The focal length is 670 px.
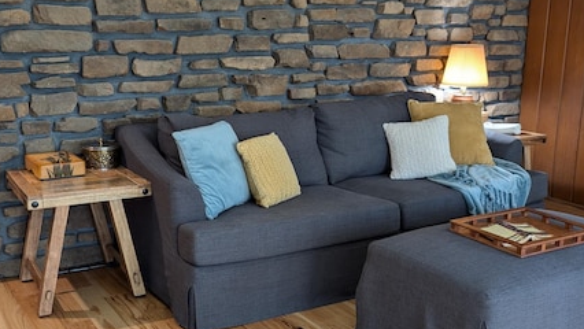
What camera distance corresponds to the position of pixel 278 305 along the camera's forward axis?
2.94 m

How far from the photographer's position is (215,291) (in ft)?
9.03

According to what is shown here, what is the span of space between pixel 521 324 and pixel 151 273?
1633mm

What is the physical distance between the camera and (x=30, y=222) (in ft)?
10.3

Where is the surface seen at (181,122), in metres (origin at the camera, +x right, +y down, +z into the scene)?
(-0.54, -0.21, 3.24)

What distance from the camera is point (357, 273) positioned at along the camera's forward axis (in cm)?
315

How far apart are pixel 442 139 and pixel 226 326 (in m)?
1.64

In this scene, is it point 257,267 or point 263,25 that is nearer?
point 257,267

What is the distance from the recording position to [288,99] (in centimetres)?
401

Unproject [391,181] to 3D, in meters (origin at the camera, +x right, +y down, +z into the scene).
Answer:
(0.53, 0.09, 3.62)

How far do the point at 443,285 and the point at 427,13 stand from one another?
261cm

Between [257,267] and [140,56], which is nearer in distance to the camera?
[257,267]

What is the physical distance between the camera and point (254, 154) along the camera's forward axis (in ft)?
10.2

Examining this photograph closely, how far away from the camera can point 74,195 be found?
2744 mm

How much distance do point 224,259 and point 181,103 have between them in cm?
117

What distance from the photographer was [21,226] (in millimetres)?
3238

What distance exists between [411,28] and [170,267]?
245cm

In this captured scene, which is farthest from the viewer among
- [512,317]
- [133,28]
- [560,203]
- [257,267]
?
[560,203]

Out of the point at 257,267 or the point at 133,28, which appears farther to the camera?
the point at 133,28

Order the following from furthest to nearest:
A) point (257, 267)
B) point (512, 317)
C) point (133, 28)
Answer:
point (133, 28) → point (257, 267) → point (512, 317)

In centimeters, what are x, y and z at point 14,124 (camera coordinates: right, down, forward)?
(-135, -20, 314)

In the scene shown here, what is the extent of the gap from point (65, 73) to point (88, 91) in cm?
15

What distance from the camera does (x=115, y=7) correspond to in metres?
3.28
